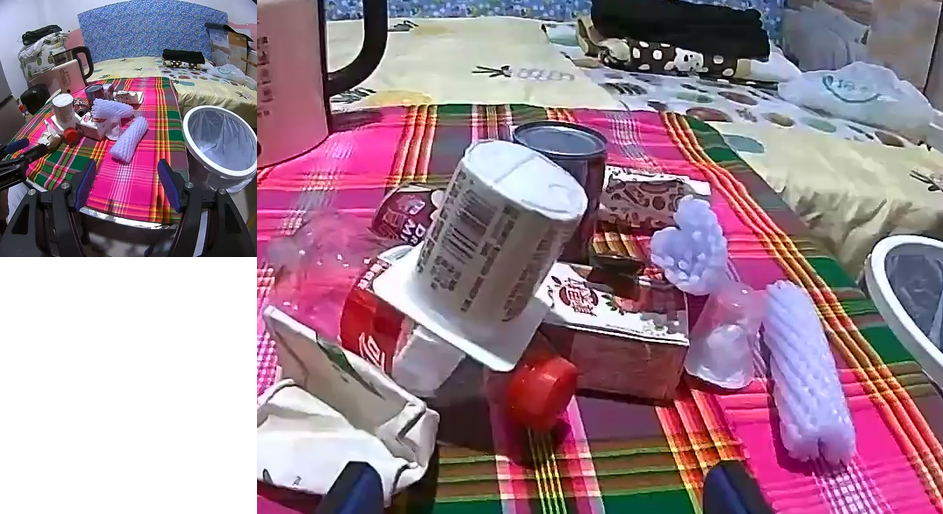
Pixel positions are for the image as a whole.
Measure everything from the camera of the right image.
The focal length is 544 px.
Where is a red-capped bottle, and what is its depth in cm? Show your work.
Location: (541, 385)
Edges: (517, 424), (562, 357)
Size in pixels = sqrt((562 - 517)**2 + (424 - 357)**2) = 81 px
Actual size ~ 3.0 cm
Distance = focal length * actual size / size in pixels = 544 * 3.0 / 81 = 20.1 cm
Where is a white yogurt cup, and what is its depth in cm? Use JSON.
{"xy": [501, 248], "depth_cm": 17.5}
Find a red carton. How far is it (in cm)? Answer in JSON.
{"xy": [620, 327], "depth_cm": 23.2}
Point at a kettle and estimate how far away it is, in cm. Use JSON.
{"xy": [286, 21], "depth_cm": 35.8}
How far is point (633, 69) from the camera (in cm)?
108.5
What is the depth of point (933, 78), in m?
1.148
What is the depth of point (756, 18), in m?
1.074
